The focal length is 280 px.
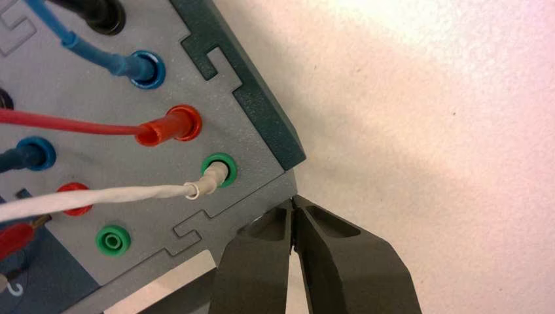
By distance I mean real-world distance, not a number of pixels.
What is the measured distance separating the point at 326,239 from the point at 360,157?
116mm

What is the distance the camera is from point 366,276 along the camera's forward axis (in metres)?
0.071

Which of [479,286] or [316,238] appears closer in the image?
[316,238]

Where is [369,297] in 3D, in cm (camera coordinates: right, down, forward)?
(2.3, 3.6, 6.9)

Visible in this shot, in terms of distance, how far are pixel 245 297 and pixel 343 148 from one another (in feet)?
0.457

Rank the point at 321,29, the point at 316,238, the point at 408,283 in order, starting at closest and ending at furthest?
the point at 408,283
the point at 316,238
the point at 321,29

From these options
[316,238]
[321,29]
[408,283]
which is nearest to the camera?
[408,283]

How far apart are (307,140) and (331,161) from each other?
0.071ft

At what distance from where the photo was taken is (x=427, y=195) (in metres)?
0.195

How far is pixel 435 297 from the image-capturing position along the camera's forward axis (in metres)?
0.215

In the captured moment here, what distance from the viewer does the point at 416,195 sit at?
0.641ft

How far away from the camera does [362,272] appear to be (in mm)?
71

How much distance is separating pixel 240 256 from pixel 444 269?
0.200m

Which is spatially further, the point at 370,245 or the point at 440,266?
the point at 440,266

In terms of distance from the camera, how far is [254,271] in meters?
0.071

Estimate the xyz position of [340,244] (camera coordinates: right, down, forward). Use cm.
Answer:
(1.9, 2.7, 8.3)

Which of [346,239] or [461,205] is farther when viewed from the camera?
[461,205]

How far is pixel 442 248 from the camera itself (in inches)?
8.05

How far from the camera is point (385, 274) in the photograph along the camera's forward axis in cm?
7.1

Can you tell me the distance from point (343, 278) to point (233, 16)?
16.6 cm

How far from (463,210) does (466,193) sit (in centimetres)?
1.3

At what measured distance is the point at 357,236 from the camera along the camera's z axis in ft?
0.290

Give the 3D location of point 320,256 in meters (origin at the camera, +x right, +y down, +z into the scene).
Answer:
(0.014, 0.031, 0.087)
